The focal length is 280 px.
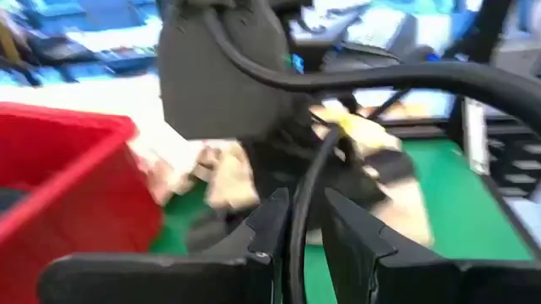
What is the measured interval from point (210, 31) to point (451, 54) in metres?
0.612

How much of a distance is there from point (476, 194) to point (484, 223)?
0.211ft

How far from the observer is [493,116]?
0.578 meters

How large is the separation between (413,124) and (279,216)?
2.139 feet

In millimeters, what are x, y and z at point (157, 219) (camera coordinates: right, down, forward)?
(-198, 118, 479)

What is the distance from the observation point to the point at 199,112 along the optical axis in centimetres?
14.5

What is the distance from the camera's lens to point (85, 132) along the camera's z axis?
434 mm

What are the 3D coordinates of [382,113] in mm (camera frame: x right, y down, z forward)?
(264, -90, 650)

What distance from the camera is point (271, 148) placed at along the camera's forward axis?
0.571 ft

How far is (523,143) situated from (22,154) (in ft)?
3.330

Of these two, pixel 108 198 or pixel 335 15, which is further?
pixel 335 15

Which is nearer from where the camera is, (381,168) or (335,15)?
(381,168)

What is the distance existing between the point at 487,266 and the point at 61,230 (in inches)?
14.73

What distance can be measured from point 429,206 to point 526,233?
0.425 ft

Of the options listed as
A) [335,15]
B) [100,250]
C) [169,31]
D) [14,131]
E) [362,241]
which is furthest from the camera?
[335,15]

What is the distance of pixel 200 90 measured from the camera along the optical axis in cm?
14.1

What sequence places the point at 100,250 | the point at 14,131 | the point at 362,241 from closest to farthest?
the point at 362,241, the point at 100,250, the point at 14,131

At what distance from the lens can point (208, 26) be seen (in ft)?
0.433

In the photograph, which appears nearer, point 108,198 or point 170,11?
point 170,11

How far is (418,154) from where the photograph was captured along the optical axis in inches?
22.42

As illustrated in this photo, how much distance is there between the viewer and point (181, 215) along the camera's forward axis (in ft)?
1.708

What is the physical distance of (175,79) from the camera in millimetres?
135

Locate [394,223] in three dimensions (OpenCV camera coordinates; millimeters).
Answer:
(180, 103, 394)
